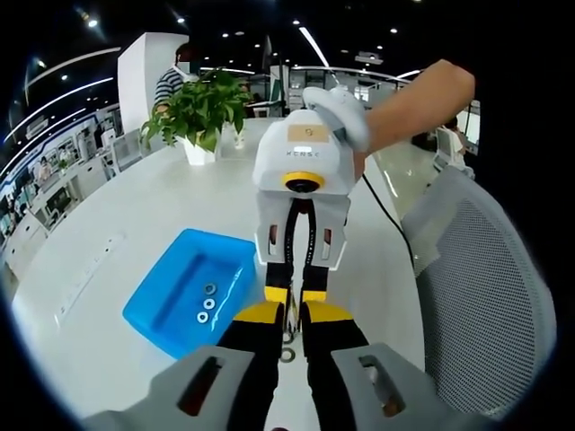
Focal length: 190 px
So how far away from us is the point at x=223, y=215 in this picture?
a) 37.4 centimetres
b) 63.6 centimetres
a) 37.4 centimetres

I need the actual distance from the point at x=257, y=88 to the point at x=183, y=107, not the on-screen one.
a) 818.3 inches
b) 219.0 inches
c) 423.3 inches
b) 219.0 inches

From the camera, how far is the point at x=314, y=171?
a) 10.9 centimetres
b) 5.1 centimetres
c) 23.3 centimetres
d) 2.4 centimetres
a) 10.9 centimetres

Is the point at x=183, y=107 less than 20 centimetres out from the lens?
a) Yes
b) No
b) No

